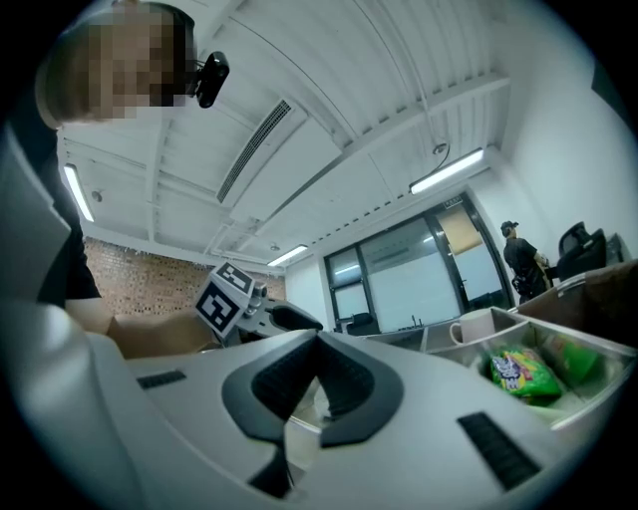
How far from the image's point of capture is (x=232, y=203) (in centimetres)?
177.7

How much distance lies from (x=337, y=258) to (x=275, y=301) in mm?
3342

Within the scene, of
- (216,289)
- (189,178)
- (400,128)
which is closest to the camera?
(216,289)

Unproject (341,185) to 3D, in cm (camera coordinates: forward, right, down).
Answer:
(213.3, 32.3, -103.8)

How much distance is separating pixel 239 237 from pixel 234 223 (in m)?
0.56

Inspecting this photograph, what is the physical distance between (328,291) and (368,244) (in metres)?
1.39

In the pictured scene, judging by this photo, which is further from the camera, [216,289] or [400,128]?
[400,128]

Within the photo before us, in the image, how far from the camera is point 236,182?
149.4 cm

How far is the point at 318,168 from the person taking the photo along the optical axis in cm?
150.7

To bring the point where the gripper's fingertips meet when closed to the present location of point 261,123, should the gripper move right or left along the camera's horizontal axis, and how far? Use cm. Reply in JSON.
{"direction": "left", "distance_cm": 48.8}

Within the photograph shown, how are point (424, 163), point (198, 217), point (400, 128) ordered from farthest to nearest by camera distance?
point (198, 217), point (424, 163), point (400, 128)

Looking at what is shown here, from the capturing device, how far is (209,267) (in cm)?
311.0

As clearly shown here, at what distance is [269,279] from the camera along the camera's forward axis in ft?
13.06

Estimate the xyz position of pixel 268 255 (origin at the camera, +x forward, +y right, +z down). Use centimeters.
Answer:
(365.3, -128.1, 1.9)

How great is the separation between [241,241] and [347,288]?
245.1 centimetres

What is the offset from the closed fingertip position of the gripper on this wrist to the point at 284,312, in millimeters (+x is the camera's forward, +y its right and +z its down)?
(147, -55, 49)

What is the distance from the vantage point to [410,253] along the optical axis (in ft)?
8.82

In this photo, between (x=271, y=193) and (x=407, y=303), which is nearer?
(x=271, y=193)

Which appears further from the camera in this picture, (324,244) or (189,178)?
(324,244)

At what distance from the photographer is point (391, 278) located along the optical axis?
9.210 feet

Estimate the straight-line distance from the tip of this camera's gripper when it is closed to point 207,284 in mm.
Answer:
149

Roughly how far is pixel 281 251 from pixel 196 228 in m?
1.90

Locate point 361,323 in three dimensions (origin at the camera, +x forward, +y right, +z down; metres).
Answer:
(1.972, 0.583, 0.965)

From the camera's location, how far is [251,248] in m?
3.18

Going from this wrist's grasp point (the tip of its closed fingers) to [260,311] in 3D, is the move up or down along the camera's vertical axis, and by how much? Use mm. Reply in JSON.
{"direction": "down", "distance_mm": 35}

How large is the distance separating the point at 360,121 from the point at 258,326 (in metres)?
2.00

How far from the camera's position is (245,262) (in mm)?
3538
